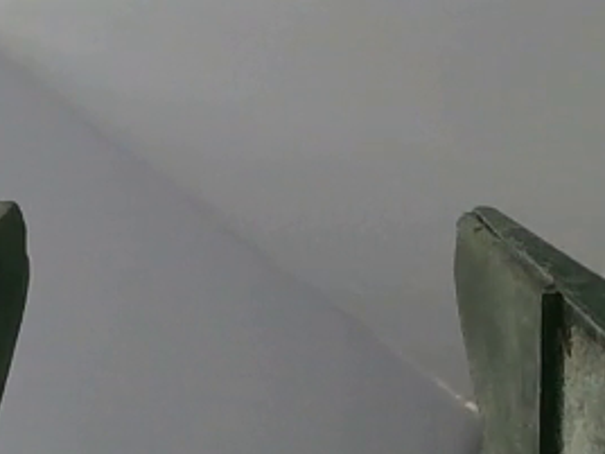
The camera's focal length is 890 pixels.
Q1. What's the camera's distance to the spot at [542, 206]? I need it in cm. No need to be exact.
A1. 90 centimetres.

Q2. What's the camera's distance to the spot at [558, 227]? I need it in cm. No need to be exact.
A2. 91 centimetres.

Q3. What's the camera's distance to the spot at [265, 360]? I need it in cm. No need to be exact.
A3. 108 centimetres.

